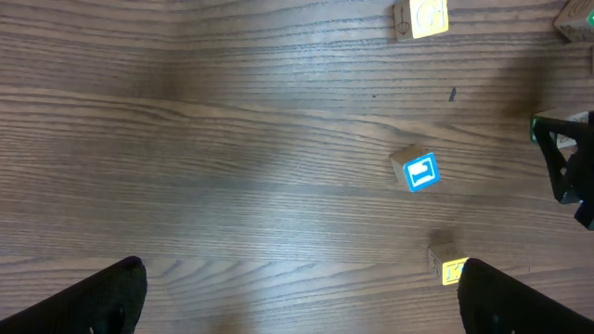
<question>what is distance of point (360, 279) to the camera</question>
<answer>34.6 cm.</answer>
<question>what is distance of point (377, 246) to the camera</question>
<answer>33.3 cm.</answer>
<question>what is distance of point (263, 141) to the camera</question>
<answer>28.0 cm.</answer>
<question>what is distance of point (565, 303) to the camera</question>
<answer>40.0 cm.</answer>
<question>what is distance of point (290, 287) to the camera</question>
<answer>33.7 cm.</answer>
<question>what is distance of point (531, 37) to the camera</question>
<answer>27.9 cm.</answer>
